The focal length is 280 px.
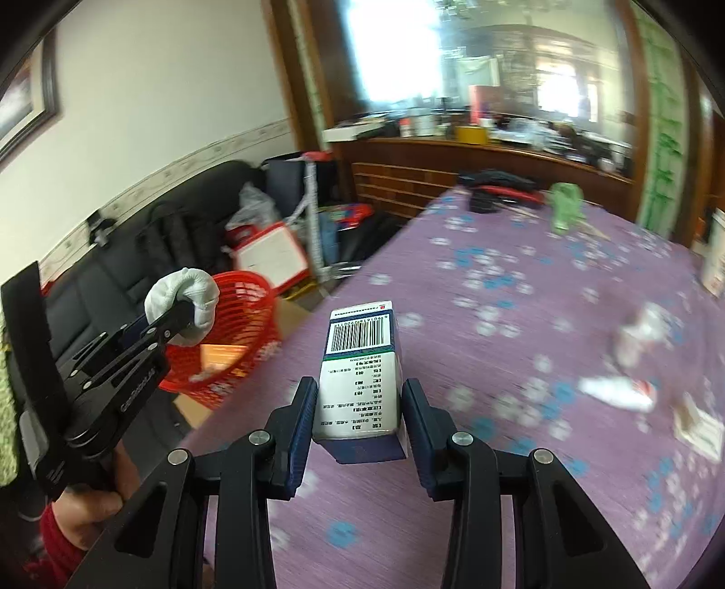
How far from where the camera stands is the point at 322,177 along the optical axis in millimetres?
1110

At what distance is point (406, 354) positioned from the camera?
0.922 feet

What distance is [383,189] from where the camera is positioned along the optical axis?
107.6 cm

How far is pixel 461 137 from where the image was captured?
700 mm

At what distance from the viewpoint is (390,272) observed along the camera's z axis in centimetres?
38.7

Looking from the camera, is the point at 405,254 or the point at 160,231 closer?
the point at 405,254

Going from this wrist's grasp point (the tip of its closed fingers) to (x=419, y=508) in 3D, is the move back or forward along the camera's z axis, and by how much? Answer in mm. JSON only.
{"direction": "forward", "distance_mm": 41}

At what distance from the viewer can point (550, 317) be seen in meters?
0.278

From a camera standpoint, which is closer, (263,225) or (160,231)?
(160,231)

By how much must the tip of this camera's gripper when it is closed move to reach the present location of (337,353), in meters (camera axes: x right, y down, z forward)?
(-0.011, -0.017, 0.001)

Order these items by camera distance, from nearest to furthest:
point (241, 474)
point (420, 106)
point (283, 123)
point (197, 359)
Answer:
point (241, 474)
point (197, 359)
point (420, 106)
point (283, 123)

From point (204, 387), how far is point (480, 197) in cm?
57.3

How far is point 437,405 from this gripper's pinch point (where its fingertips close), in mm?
135

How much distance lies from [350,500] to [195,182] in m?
1.326

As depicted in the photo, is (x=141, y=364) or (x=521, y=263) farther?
(x=521, y=263)

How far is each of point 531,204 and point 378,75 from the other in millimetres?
962

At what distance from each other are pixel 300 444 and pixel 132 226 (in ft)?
4.106

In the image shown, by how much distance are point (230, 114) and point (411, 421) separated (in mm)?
1626

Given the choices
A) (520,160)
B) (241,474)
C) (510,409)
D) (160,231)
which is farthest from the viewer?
(160,231)

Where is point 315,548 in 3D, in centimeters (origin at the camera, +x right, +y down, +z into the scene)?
(-3.2, 18.0, 15.4)

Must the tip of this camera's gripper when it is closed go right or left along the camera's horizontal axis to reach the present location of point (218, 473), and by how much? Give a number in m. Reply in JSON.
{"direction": "left", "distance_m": 0.042}

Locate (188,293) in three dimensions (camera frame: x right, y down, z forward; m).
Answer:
(-0.131, -0.015, 0.187)

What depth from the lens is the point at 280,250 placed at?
2.881ft

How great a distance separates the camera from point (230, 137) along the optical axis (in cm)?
115.4

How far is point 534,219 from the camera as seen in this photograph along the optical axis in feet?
1.492

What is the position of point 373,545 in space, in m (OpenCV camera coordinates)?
(0.012, 0.173, 0.153)

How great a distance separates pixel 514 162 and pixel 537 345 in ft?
2.185
